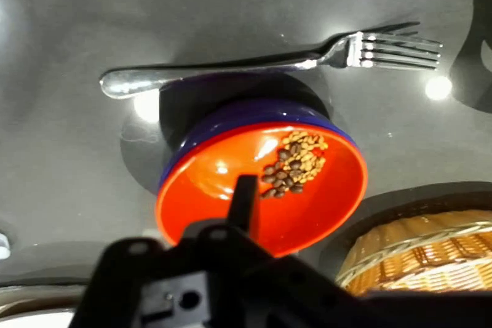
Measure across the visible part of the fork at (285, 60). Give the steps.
Physical span ≈ 21.7 cm
Edges: (100, 78), (441, 46)
Span in pixels = √((441 - 100)² + (78 - 46)²) = 342 px
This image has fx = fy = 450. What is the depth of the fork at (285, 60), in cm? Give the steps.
Distance = focal length · physical span / span in pixels = 450 · 21.7 / 342 = 28.6 cm
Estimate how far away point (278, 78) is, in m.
0.295
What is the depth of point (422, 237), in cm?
38.0
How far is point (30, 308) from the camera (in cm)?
38.8
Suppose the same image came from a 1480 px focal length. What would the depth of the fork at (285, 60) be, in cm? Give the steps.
Distance = focal length · physical span / span in pixels = 1480 · 21.7 / 342 = 93.9 cm
